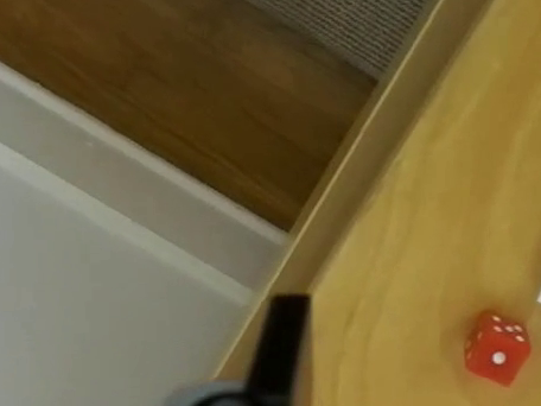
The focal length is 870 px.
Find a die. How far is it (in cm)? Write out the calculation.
Position in the image: (496, 348)
Opposite edges: (485, 378), (509, 320)
Span in the image = sqrt((509 - 485)**2 + (378 - 320)**2) = 63 px
True span ~ 1.9 cm
Depth = focal length * true span / span in the image = 870 * 1.9 / 63 = 26.2 cm
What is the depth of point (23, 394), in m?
0.779
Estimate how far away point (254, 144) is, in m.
1.074
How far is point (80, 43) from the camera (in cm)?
104.7
